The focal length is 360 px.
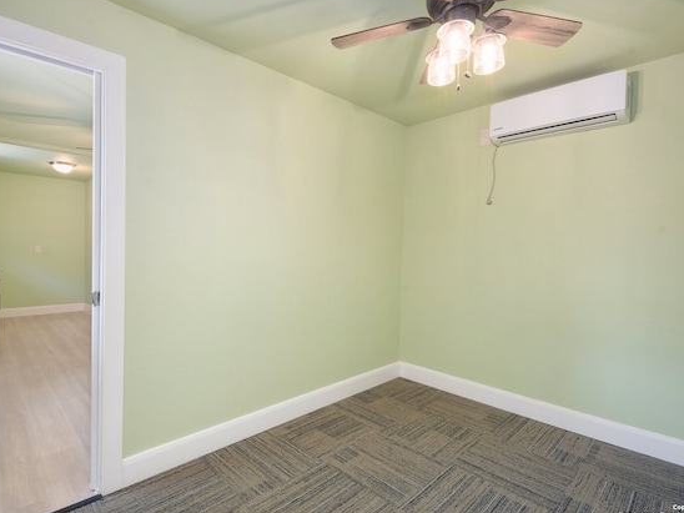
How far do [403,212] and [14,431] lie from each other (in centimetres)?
342

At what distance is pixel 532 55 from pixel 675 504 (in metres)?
2.50

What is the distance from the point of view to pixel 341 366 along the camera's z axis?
299 cm

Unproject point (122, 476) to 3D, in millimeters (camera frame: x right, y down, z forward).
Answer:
(-1126, 1126, 1802)

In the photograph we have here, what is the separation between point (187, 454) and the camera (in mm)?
2041

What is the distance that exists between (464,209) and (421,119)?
91 centimetres

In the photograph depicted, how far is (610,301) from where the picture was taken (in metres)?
2.45

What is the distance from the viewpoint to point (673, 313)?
2.26 m

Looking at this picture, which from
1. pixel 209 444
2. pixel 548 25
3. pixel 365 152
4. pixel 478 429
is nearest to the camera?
pixel 548 25

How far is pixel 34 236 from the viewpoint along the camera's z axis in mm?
5831

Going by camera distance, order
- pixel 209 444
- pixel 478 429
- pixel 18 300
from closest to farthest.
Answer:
pixel 209 444
pixel 478 429
pixel 18 300

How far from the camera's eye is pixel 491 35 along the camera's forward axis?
4.80 feet

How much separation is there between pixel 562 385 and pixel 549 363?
154 mm

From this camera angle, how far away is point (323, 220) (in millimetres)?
2790

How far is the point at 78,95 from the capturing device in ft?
8.58

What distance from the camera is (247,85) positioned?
2238 millimetres

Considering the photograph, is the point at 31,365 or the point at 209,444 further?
the point at 31,365

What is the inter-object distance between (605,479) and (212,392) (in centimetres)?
228

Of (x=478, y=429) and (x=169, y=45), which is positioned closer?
(x=169, y=45)

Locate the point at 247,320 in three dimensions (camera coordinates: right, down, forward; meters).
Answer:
(-0.62, 0.42, 2.33)

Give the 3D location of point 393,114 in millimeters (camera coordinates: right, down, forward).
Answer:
(445, -1241, 3143)

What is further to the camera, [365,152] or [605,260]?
[365,152]

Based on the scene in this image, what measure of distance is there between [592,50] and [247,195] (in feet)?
7.24
